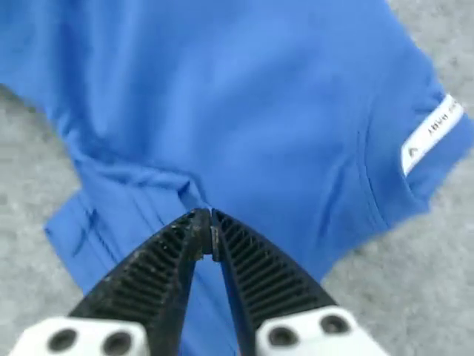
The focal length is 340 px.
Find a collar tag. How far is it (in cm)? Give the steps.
Position in the image: (433, 130)
Opposite edges: (401, 165), (457, 102)
Size in the image = √((457 - 401)² + (165 - 102)²) = 84 px
Real size ≈ 4.7 cm
Distance from the camera = focal length · real size / size in the image = 340 · 4.7 / 84 = 19.0 cm
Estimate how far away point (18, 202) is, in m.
0.153
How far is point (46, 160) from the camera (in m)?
0.154
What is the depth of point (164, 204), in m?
0.160
